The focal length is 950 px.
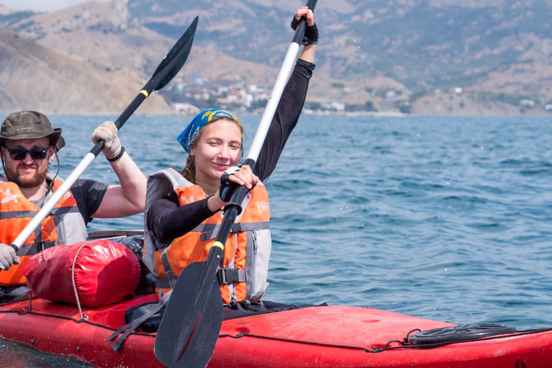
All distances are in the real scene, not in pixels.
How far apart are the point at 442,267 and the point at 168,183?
17.3 ft

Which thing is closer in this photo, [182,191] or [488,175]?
[182,191]

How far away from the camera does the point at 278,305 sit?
6.33 meters

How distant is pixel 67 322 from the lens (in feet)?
21.9

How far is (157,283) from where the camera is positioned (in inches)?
243

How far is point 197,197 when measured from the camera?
18.6ft

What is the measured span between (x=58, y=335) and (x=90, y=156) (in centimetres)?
141

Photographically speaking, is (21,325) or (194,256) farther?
(21,325)

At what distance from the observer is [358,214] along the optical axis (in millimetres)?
15129

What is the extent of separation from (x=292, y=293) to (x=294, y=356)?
3.61m

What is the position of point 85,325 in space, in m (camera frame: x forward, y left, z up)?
(6.56, 1.28, -0.95)

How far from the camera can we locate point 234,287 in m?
6.11

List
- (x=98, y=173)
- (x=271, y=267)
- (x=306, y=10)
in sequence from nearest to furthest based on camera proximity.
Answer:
(x=306, y=10) → (x=271, y=267) → (x=98, y=173)

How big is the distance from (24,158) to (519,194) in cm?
1299

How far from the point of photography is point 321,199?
56.7 ft

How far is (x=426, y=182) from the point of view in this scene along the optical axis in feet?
68.3

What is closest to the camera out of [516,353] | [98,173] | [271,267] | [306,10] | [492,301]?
[516,353]

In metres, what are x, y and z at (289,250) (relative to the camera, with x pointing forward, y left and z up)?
(11.76, -0.17, -0.82)

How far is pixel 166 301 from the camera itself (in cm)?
610

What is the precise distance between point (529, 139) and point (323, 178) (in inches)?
1419

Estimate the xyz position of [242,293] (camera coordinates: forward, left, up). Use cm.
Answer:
(615, 21, -69)

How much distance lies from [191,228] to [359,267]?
17.3 feet

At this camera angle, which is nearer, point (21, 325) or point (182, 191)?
point (182, 191)
